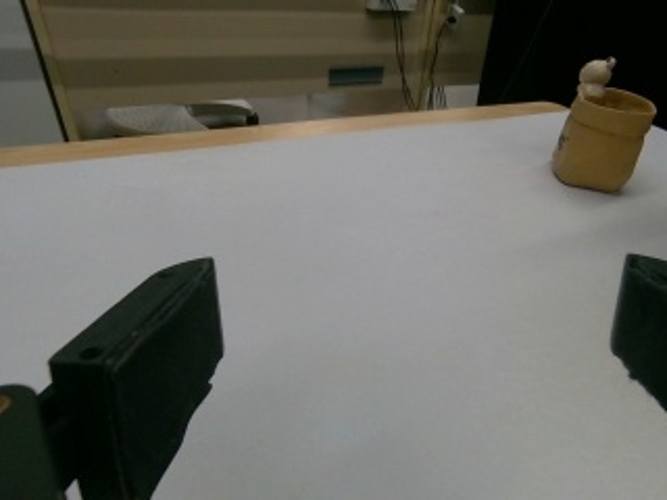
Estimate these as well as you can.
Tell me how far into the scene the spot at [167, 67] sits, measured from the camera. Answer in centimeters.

131.1

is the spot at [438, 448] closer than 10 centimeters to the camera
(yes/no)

no

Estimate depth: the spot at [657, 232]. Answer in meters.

0.346

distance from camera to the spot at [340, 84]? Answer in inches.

60.7

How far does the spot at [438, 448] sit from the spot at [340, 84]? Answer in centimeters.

149.9

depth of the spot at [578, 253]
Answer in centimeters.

31.7

